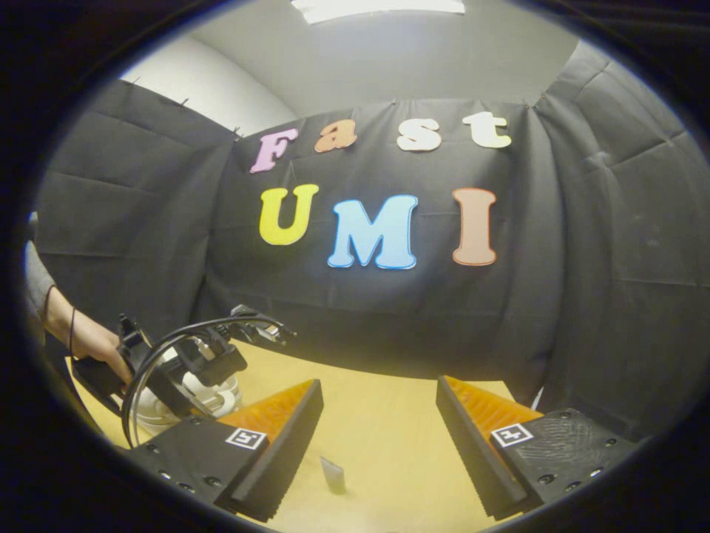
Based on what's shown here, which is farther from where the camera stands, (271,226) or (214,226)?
(214,226)

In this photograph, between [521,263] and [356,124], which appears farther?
[356,124]

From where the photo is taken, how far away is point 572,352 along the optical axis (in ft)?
1.388

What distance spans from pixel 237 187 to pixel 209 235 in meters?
0.333

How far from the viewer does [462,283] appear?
676mm

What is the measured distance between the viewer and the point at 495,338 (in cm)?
61.4

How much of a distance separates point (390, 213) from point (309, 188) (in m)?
0.384

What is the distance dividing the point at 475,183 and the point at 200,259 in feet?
4.454

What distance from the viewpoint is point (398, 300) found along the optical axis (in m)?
0.748

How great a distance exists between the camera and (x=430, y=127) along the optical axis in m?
0.770

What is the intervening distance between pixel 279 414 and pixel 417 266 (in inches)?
27.20

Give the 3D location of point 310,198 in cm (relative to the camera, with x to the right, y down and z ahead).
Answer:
(-18.9, -31.9, 92.3)

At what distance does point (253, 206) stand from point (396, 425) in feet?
3.692

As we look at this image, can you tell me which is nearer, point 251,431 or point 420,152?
point 251,431

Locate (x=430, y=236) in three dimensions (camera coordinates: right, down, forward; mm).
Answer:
(244, -112, 729)

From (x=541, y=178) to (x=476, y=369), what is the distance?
801mm

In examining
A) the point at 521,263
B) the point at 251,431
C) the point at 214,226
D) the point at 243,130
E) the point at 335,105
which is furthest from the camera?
the point at 335,105

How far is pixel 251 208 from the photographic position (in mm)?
1046

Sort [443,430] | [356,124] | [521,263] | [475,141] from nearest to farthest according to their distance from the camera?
[443,430]
[521,263]
[475,141]
[356,124]

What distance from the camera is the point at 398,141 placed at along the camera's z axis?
81.2 centimetres

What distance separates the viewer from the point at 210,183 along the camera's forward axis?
1138mm

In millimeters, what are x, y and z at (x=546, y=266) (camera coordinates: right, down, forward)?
(608, -7, 566)

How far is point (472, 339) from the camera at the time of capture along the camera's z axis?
0.645m
